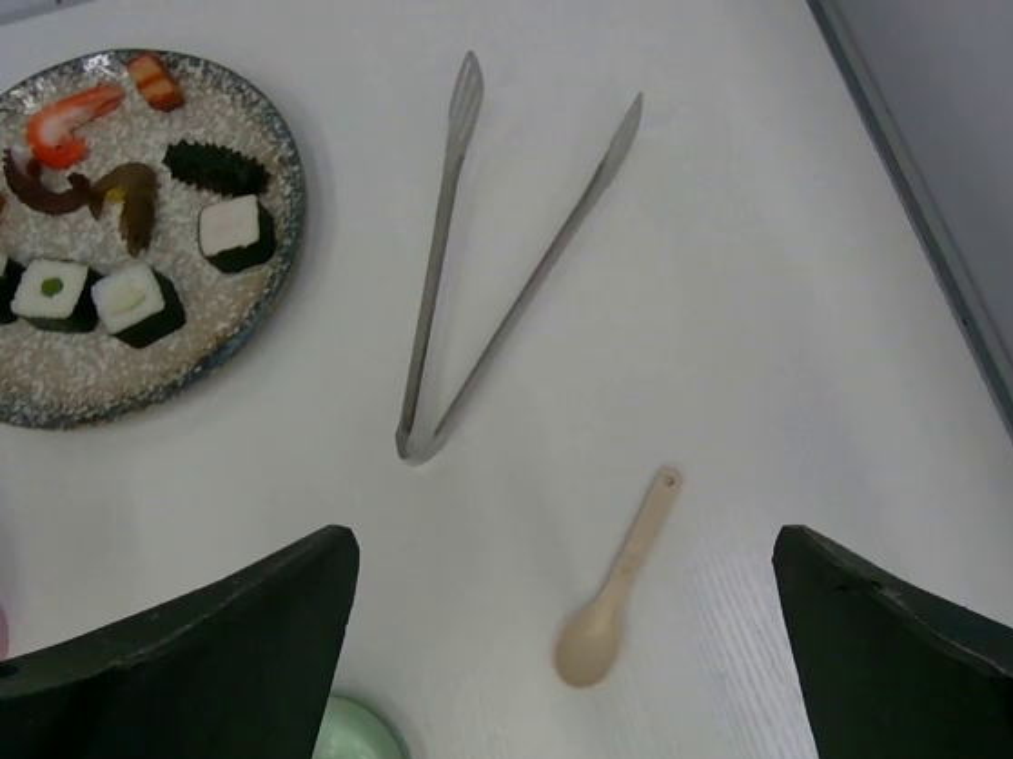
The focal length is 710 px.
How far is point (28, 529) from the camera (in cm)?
43.0
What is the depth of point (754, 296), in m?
0.445
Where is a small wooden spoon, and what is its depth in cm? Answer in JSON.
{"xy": [609, 601], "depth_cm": 39.7}
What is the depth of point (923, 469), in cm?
41.6
